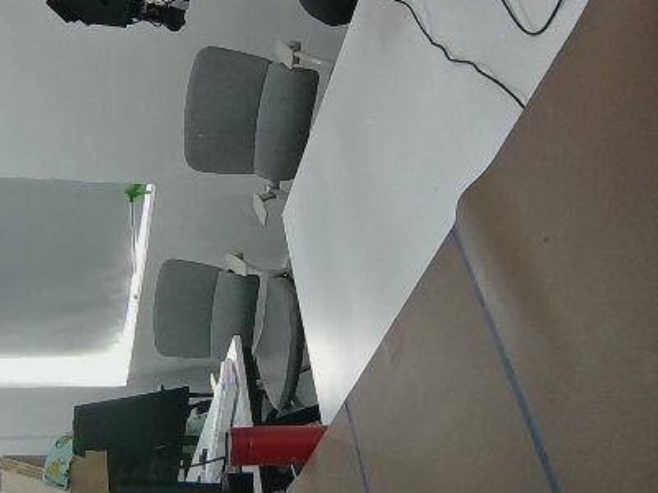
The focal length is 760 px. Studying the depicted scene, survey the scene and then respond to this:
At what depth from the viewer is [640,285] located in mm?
583

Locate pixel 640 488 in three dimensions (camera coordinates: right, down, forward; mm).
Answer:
(223, 174, 585)

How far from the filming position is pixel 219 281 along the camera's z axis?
314.6 cm

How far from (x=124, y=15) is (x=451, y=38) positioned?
0.549m

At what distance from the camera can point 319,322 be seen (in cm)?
157.0

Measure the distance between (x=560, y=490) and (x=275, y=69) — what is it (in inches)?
77.26

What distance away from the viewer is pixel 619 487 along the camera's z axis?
60.5cm

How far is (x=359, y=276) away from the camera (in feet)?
4.502

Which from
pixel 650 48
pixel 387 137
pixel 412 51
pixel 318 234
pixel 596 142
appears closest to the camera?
pixel 650 48

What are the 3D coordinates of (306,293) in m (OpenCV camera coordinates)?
(-0.049, 0.101, 1.657)

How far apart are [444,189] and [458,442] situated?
38.0 cm

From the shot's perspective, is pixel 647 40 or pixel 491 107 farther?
pixel 491 107

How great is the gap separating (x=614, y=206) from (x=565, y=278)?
84 mm

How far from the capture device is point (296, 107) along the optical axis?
96.73 inches

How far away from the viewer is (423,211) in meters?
1.140

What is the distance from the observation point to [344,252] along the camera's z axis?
144.5 centimetres

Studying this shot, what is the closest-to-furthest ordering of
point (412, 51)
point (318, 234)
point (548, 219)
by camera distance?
point (548, 219) < point (412, 51) < point (318, 234)

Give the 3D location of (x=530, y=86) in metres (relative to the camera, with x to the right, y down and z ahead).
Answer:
(0.232, -0.186, 0.894)

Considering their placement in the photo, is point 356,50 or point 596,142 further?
point 356,50

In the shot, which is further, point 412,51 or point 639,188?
point 412,51

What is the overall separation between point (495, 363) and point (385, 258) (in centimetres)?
51.4

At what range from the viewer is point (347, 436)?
3.707 feet

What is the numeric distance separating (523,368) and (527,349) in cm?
1.9
